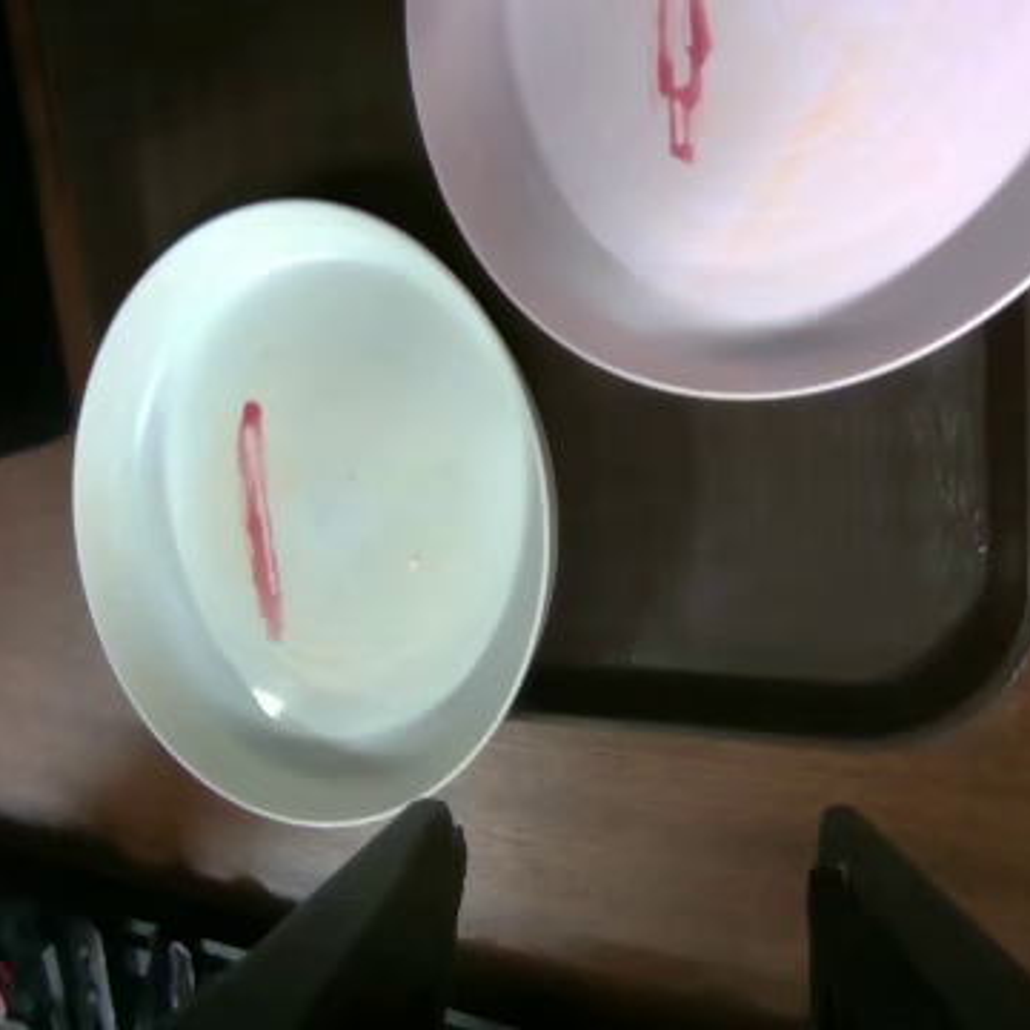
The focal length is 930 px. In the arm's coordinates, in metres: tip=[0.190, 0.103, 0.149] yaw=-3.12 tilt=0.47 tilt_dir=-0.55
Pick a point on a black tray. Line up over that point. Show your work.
Black tray: pixel (802, 596)
Going straight down, the gripper lands at: (877, 545)
Error right in the image ≈ -0.019 m
Error up in the image ≈ -0.017 m
Image right, in the arm's axes = (cos(yaw), sin(yaw)) = (cos(-3.12), sin(-3.12)) = (-1.000, -0.022)
Image up, in the arm's axes = (-sin(yaw), cos(yaw)) = (0.022, -1.000)
Move = error right × image right + error up × image up = -0.019 × (-1.000, -0.022) + (-0.017) × (0.022, -1.000) = (0.019, 0.017) m
New position = tip + move = (0.190, 0.103) + (0.019, 0.017) = (0.209, 0.120) m
Distance to move = √(0.019² + 0.017²) = 0.025 m
Lined up to begin with (within 0.02 m)? 0.025 ≥ 0.02, so no
